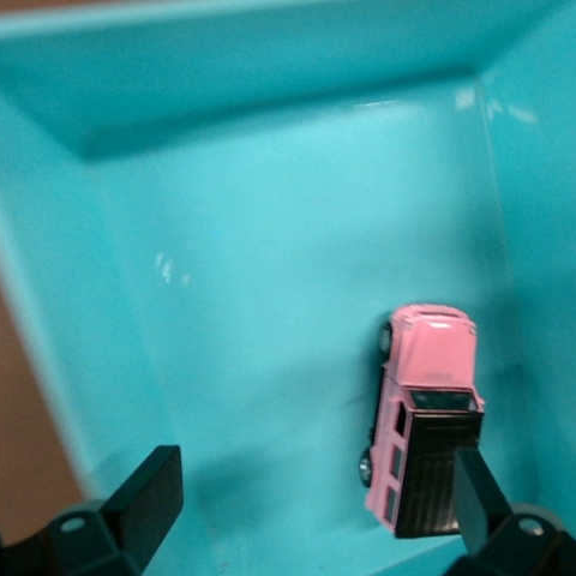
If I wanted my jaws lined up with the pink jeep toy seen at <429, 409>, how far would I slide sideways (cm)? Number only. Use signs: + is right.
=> 4.6
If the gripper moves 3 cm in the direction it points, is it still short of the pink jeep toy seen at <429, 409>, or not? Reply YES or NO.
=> YES.
